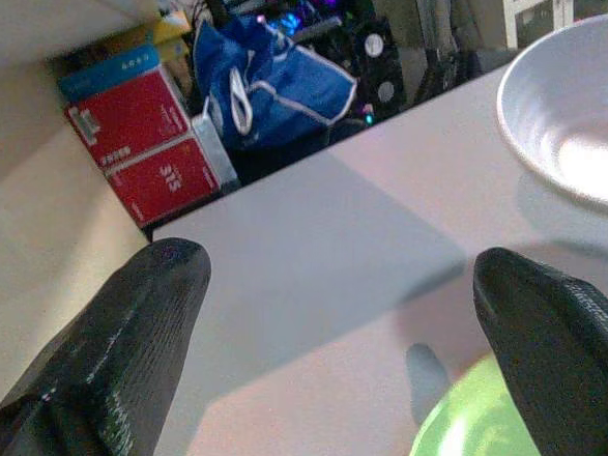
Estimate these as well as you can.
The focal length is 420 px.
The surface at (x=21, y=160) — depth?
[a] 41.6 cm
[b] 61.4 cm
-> [a]
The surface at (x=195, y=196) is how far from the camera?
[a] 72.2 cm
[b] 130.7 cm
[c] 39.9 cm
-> [a]
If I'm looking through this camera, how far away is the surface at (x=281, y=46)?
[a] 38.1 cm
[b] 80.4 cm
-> [b]
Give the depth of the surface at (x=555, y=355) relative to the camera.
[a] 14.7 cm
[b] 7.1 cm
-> [b]
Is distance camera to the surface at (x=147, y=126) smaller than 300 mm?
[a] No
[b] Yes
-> [a]
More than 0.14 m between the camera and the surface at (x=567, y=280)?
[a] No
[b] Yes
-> [a]
